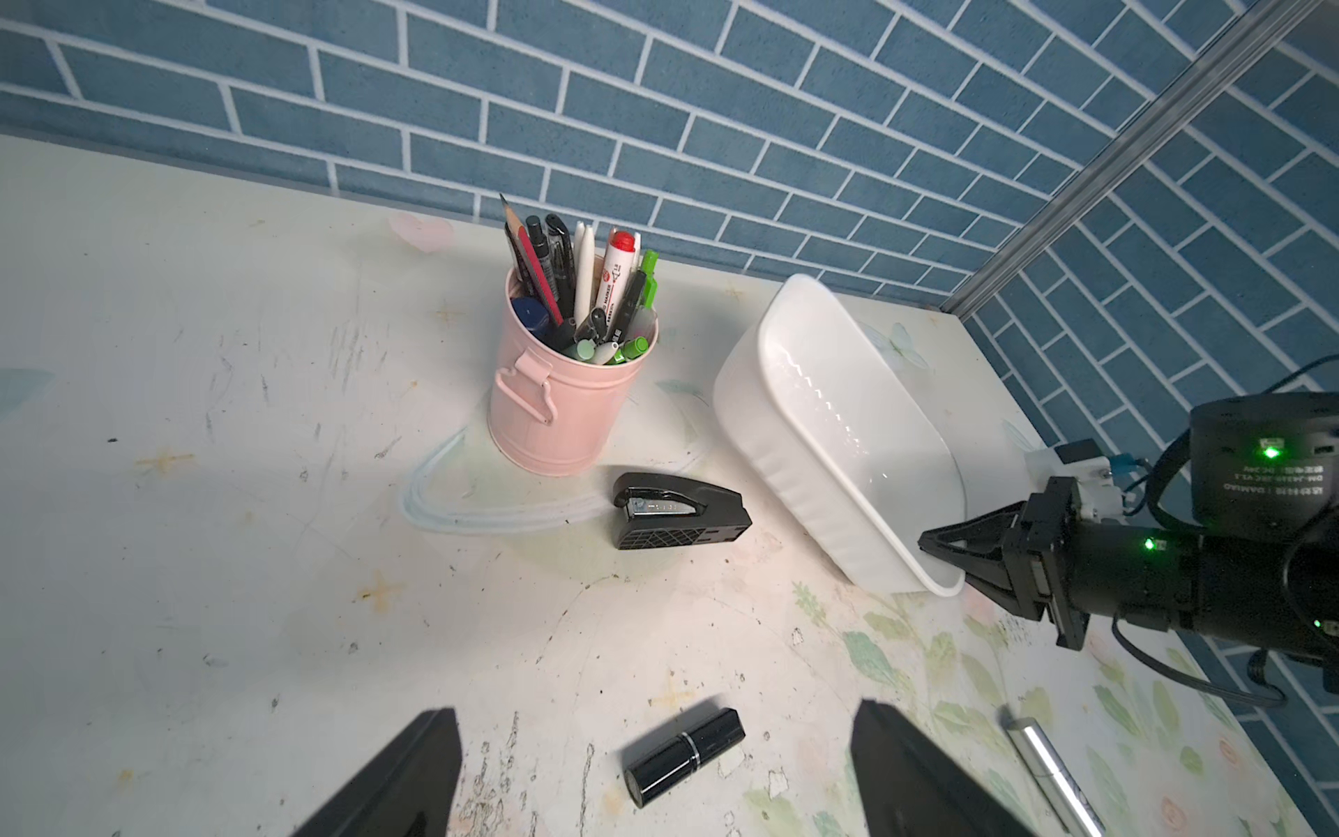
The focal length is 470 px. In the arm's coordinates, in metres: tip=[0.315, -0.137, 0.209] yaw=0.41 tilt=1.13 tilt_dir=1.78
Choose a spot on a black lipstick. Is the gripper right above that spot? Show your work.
Black lipstick: at (685, 754)
Spot straight below the gripper: (507, 772)
Error right in the image ≈ 0.097 m
Error up in the image ≈ 0.008 m
Image right, in the arm's axes = (cos(yaw), sin(yaw)) = (cos(0.41), sin(0.41)) = (0.917, 0.399)
Image up, in the arm's axes = (-sin(yaw), cos(yaw)) = (-0.399, 0.917)
Move = error right × image right + error up × image up = 0.097 × (0.917, 0.399) + 0.008 × (-0.399, 0.917) = (0.086, 0.046) m
New position = tip + move = (0.315, -0.137) + (0.086, 0.046) = (0.401, -0.091) m
Distance to move = √(0.086² + 0.046²) = 0.098 m
Lined up (within 0.02 m)? 0.098 ≥ 0.02, so no
